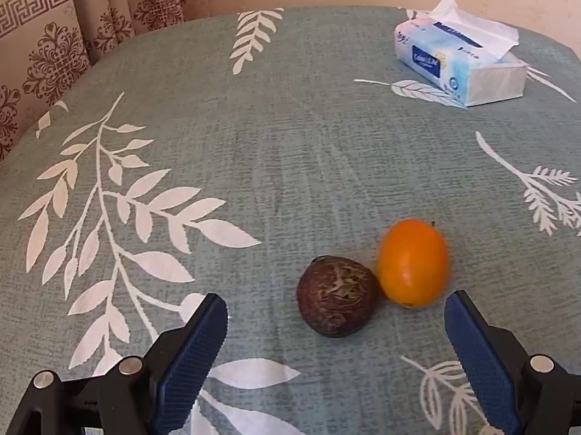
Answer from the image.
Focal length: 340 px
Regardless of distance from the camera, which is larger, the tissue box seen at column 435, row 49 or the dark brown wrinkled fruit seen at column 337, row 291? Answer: The tissue box.
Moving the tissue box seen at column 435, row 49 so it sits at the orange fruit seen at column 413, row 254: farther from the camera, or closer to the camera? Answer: Closer.
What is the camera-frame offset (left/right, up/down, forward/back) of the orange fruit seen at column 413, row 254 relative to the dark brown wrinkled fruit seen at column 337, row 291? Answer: 3.4 cm to the right, 1.6 cm up, 0.3 cm forward.
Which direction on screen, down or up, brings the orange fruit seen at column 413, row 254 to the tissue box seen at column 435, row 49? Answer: Up.
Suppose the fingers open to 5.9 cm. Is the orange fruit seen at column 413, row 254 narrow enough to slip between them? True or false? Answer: True.
